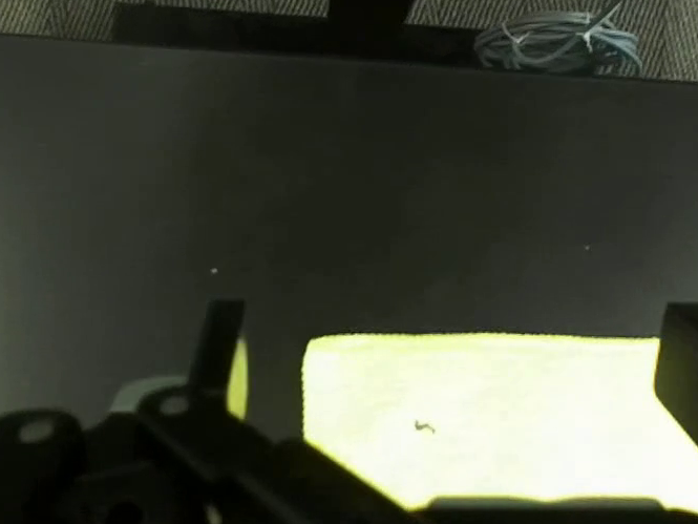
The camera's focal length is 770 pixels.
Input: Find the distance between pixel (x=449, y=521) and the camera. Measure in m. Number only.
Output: 0.092
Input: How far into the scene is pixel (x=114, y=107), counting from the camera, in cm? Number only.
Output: 29.8
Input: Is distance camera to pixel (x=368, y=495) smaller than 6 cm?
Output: No.
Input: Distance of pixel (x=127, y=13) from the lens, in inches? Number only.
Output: 40.1
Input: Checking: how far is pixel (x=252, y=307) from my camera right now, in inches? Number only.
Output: 11.9
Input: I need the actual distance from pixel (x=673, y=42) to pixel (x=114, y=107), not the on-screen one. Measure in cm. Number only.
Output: 99.0
